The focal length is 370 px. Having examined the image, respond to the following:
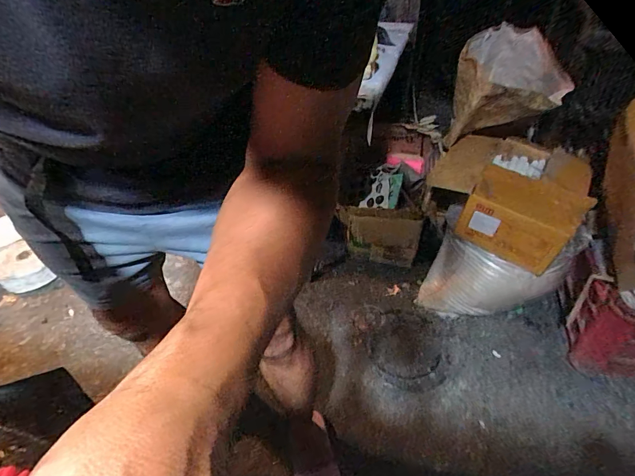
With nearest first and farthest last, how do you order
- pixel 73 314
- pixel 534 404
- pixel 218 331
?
pixel 218 331 → pixel 534 404 → pixel 73 314

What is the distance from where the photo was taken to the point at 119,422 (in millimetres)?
133

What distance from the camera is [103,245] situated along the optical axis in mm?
507

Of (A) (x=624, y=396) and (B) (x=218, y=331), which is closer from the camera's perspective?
(B) (x=218, y=331)

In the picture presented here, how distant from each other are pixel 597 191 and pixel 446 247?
423 mm

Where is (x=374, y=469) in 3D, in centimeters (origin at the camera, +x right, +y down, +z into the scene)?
(13.9, 55.8, 90.1)

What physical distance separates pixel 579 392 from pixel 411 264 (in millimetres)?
570

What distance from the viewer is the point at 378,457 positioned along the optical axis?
0.920m

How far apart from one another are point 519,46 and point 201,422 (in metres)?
1.443

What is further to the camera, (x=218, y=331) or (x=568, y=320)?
(x=568, y=320)

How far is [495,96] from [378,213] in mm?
464

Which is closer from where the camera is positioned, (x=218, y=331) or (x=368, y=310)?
(x=218, y=331)

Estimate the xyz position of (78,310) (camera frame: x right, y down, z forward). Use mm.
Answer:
(-771, 234, 1207)

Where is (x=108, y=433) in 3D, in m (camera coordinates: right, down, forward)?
(-0.073, 0.068, 0.130)

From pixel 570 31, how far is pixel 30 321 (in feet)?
6.441

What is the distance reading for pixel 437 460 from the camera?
3.014 feet

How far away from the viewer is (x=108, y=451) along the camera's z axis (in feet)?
0.413

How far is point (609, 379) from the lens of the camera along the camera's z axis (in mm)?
987

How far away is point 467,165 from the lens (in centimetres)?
101.8

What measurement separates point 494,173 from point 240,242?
3.394 ft

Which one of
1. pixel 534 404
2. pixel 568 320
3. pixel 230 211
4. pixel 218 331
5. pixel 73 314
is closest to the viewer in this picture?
pixel 218 331

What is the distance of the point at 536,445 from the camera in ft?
3.014

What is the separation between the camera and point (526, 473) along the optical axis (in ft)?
2.914
